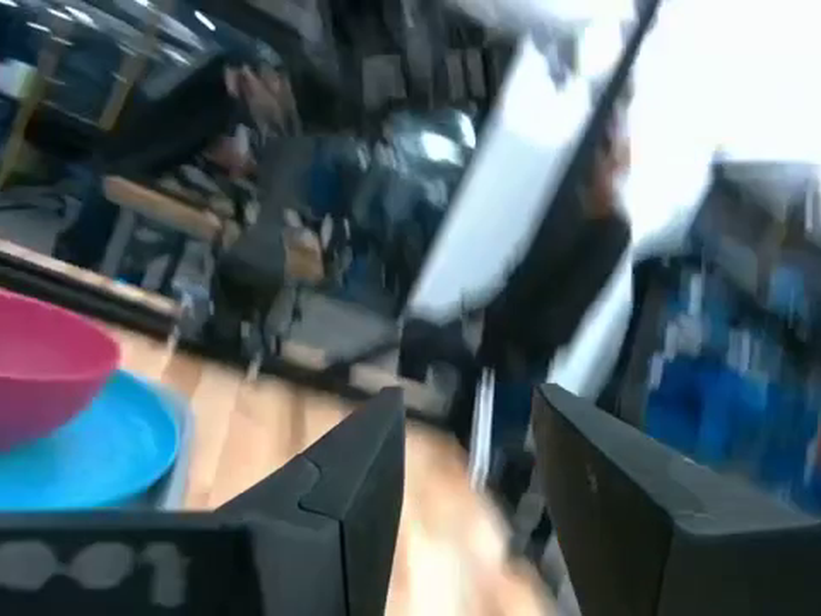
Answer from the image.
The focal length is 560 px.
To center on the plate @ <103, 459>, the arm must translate left.
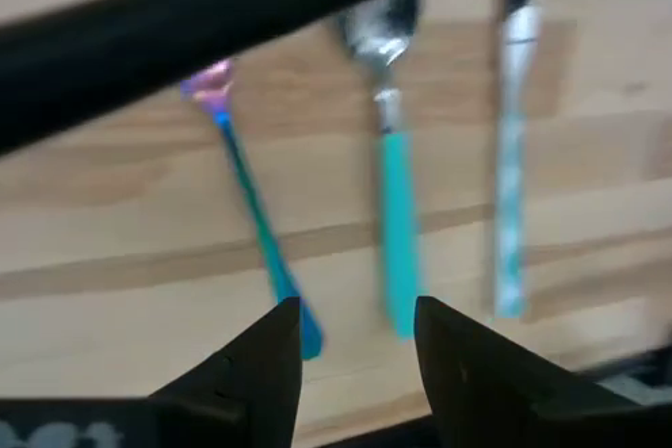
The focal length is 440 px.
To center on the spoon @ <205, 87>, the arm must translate left.
